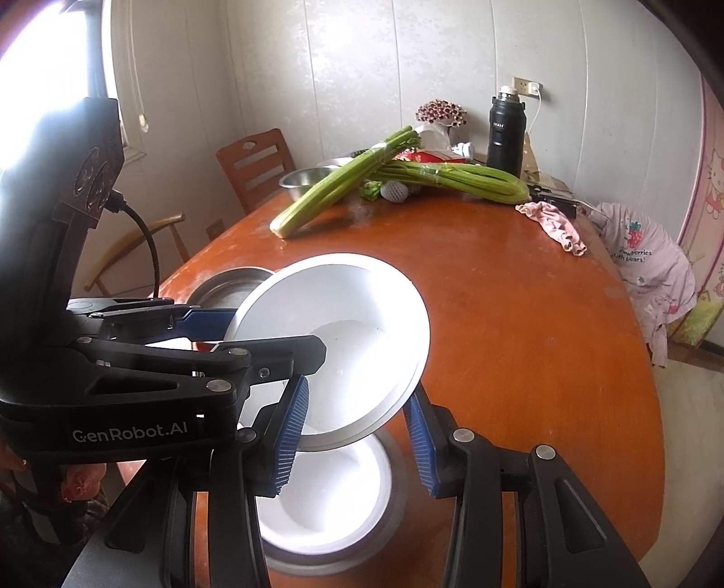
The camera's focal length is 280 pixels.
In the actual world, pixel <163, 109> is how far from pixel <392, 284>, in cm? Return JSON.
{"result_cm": 134.8}
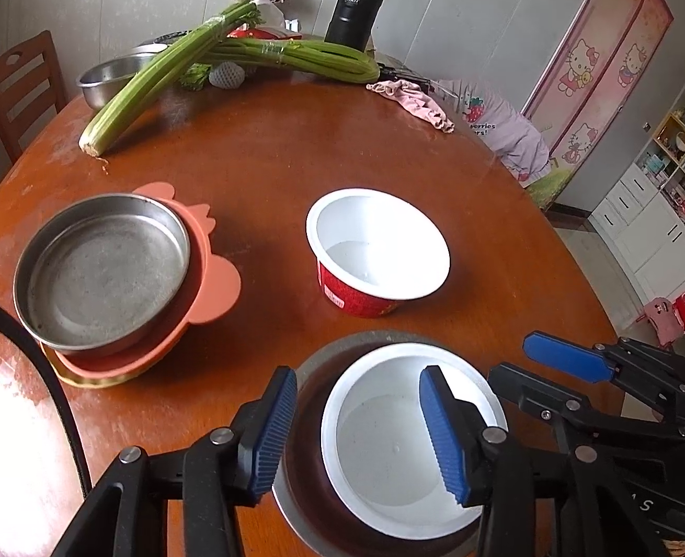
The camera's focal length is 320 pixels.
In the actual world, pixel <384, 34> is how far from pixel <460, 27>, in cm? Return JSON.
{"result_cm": 33.8}
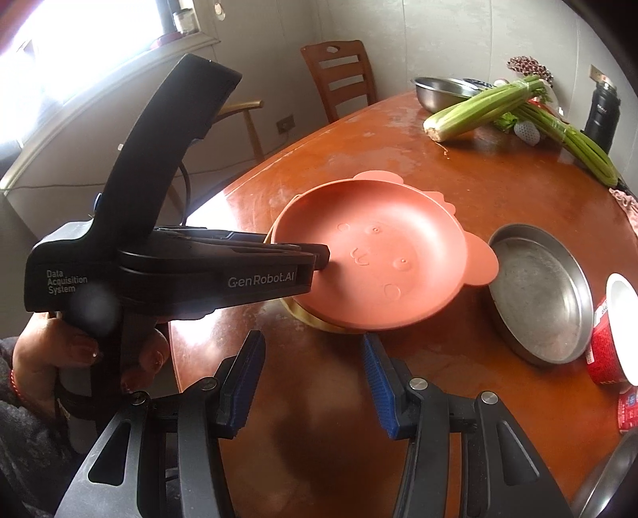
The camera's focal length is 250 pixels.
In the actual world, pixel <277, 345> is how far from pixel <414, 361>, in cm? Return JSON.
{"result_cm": 9.6}
